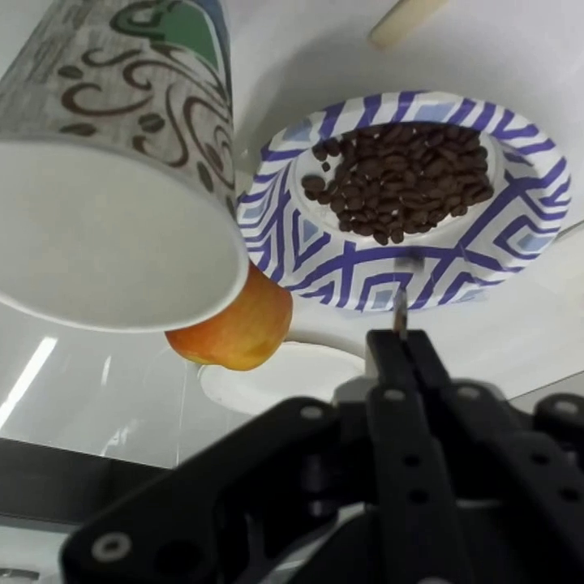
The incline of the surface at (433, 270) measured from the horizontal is 67 deg.
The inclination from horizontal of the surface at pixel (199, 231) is 28 deg.
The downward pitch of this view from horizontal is 31 deg.
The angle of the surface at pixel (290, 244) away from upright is 23 deg.
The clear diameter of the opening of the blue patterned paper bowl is 13.1 cm.
